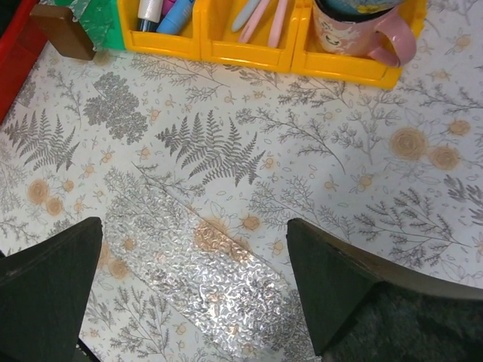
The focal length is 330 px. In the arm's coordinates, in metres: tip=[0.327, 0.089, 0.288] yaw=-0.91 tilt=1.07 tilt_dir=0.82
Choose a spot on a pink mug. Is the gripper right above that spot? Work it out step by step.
Pink mug: at (349, 38)
Where the gripper would land: (256, 235)
Offset right in the picture ≈ 0.112 m
Offset up in the picture ≈ 0.202 m
Picture right, in the arm's axes = (cos(yaw), sin(yaw)) = (cos(-0.91), sin(-0.91)) = (0.614, -0.790)
Picture up, in the arm's axes = (-sin(yaw), cos(yaw)) = (0.790, 0.614)
Move = offset right × picture right + offset up × picture up = 0.112 × (0.614, -0.790) + 0.202 × (0.790, 0.614) = (0.228, 0.036) m
New position = tip + move = (0.327, 0.089) + (0.228, 0.036) = (0.555, 0.125) m
Distance to move = √(0.228² + 0.036²) = 0.231 m
Lined up (within 0.02 m)? 0.231 ≥ 0.02, so no
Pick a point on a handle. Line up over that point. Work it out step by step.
Handle: at (393, 26)
Where the gripper would land: (256, 235)
Offset right in the picture ≈ 0.145 m
Offset up in the picture ≈ 0.190 m
Picture right, in the arm's axes = (cos(yaw), sin(yaw)) = (cos(-0.91), sin(-0.91)) = (0.614, -0.790)
Picture up, in the arm's axes = (-sin(yaw), cos(yaw)) = (0.790, 0.614)
Move = offset right × picture right + offset up × picture up = 0.145 × (0.614, -0.790) + 0.190 × (0.790, 0.614) = (0.239, 0.002) m
New position = tip + move = (0.327, 0.089) + (0.239, 0.002) = (0.566, 0.091) m
Distance to move = √(0.239² + 0.002²) = 0.239 m
Lined up before moving (within 0.02 m)? 0.239 ≥ 0.02, so no
